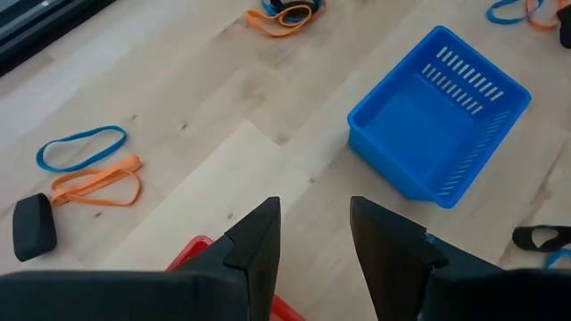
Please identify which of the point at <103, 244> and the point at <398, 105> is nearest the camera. the point at <103, 244>
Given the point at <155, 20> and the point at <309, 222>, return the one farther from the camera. the point at <155, 20>
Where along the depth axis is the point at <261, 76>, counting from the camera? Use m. 0.313 m
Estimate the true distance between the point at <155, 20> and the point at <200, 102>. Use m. 0.116 m
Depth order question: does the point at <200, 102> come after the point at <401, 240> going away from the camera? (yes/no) yes
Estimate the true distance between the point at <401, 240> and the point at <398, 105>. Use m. 0.278 m
